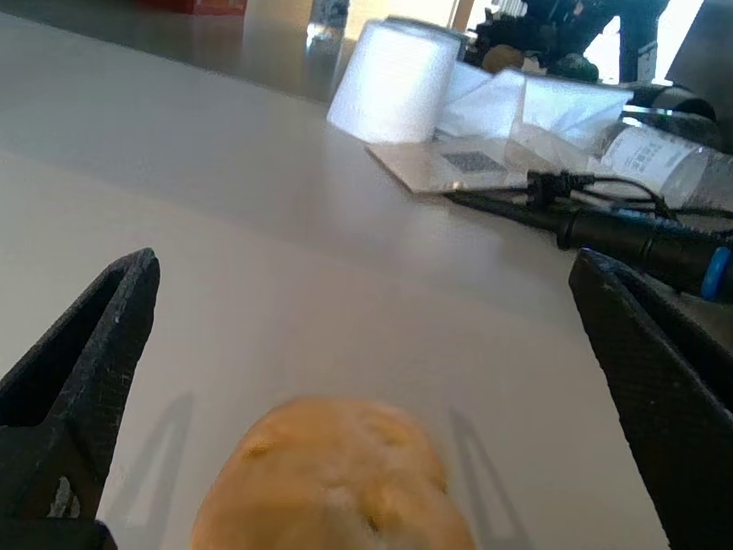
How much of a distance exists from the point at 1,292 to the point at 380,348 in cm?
16.3

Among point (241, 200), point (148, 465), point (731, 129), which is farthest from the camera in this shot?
point (731, 129)

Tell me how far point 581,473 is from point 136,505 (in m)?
0.16

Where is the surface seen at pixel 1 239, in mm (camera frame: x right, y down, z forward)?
(-174, -17, 244)

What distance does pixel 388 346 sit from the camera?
25.0 cm

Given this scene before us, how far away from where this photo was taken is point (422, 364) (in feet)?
0.80

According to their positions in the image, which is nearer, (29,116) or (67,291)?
(67,291)

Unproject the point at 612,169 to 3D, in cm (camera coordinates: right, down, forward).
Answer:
(20.5, -8.9, 47.6)

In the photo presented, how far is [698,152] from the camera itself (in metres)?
0.45

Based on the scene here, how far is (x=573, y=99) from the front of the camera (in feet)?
1.67

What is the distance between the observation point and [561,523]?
190 mm

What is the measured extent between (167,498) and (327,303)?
127 millimetres

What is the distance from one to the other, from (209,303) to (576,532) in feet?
0.56

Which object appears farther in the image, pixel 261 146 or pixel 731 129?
pixel 731 129

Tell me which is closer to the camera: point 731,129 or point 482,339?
point 482,339

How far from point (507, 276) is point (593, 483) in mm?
149

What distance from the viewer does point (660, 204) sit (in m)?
0.39

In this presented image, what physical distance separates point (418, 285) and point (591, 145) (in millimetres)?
288

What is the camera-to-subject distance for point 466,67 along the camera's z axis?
531mm

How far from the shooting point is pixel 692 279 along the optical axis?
1.100ft

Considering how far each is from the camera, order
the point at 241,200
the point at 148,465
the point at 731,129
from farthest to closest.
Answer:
1. the point at 731,129
2. the point at 241,200
3. the point at 148,465

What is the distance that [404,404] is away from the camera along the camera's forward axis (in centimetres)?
22.0

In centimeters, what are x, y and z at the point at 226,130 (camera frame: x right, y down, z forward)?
(-11.7, -11.9, 44.3)
